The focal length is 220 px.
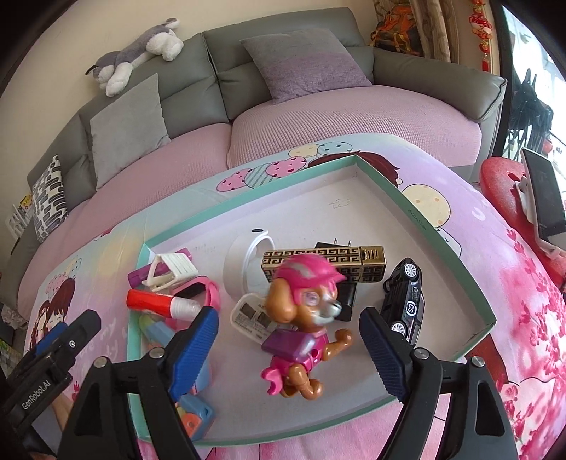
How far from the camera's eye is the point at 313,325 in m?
0.103

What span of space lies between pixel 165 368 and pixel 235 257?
0.340 feet

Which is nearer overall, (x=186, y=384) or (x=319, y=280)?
(x=186, y=384)

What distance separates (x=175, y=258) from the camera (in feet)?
0.626

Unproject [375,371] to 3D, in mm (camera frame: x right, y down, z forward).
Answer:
(62, 85, 126)

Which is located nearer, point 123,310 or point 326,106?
point 123,310

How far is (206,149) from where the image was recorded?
0.520 metres

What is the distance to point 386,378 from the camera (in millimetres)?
73

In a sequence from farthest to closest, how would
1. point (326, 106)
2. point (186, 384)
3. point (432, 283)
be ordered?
point (326, 106)
point (432, 283)
point (186, 384)

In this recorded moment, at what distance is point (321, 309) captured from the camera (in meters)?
0.102

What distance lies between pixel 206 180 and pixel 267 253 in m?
0.291

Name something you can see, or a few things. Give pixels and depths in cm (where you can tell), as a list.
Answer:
- black toy car (405, 299): 12.2 cm
- white ring holder (247, 262)
- red stand (502, 182)
- gold patterned lighter (351, 263): 12.8 cm
- teal-rimmed tray (417, 216): 16.7 cm

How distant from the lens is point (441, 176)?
8.83 inches

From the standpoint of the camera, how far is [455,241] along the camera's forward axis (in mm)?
163

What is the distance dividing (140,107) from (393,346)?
1.024 metres

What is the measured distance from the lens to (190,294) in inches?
7.63

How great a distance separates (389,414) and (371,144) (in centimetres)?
35.5

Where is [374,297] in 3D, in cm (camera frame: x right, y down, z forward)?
(6.9, 3.8, 15.9)
